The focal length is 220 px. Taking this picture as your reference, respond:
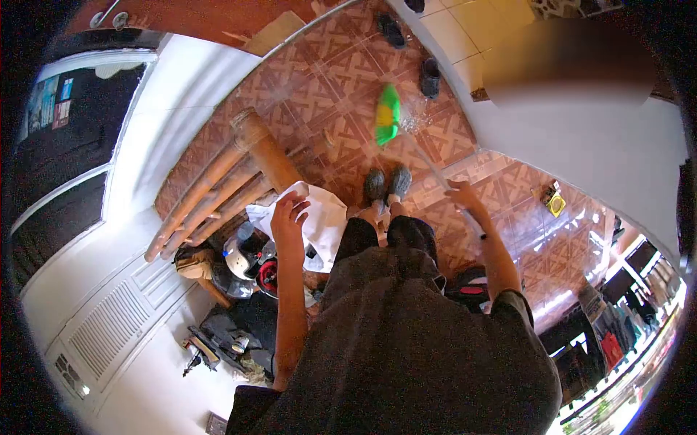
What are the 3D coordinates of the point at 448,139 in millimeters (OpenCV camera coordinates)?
(540, -435, 1138)

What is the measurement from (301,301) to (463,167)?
120.2 centimetres

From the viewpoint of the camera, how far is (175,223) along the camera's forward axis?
0.919 meters

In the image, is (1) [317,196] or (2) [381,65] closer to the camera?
(1) [317,196]

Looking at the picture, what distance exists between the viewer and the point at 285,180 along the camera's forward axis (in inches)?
29.28

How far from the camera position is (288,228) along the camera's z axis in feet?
1.408

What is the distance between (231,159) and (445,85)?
1138 mm

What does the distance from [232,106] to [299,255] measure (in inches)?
51.35

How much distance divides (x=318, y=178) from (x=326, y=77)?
2.033ft

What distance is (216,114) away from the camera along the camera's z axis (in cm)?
123.8

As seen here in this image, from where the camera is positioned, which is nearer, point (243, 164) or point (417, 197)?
point (243, 164)

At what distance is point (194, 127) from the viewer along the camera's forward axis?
1.198 m

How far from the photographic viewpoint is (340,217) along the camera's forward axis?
79.6 cm

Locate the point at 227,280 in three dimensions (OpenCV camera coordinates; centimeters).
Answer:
(-89.8, 46.0, 136.1)

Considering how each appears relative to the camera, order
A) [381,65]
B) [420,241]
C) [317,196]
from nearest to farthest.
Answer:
[420,241], [317,196], [381,65]

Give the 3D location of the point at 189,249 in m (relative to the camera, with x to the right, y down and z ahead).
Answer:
(-1.173, 0.244, 1.265)

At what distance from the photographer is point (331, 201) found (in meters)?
0.812

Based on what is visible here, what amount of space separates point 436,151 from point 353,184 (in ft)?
1.740

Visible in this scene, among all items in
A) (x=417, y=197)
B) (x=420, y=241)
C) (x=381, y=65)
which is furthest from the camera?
(x=417, y=197)

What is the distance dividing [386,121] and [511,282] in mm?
1034

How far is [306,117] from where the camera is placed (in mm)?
1197

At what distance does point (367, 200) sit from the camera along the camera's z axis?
1.367m
